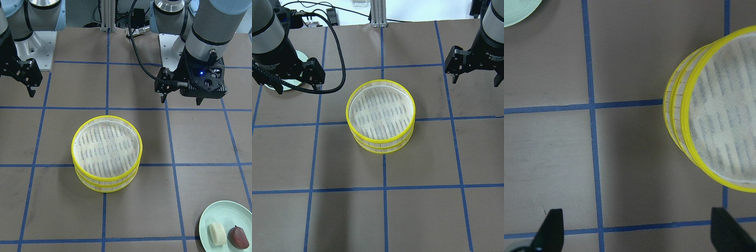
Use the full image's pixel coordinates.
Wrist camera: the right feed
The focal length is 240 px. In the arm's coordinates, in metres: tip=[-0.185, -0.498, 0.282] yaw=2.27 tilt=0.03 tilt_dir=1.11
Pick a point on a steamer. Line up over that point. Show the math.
Steamer: at (733, 105)
Where the gripper would land: (621, 137)
Error right in the picture ≈ 0.160 m
Error up in the picture ≈ 0.061 m
Picture right, in the arm's axes = (cos(yaw), sin(yaw)) = (cos(2.27), sin(2.27)) = (-0.644, 0.765)
Picture up, in the arm's axes = (-sin(yaw), cos(yaw)) = (-0.765, -0.644)
Move = error right × picture right + error up × picture up = 0.160 × (-0.644, 0.765) + 0.061 × (-0.765, -0.644) = (-0.150, 0.083) m
Goal = tip + move = (-0.185, -0.498) + (-0.150, 0.083) = (-0.335, -0.415) m
Distance to move = √((-0.150)² + 0.083²) = 0.171 m
Lined up before the move (within 0.02 m)? 0.171 ≥ 0.02, so no
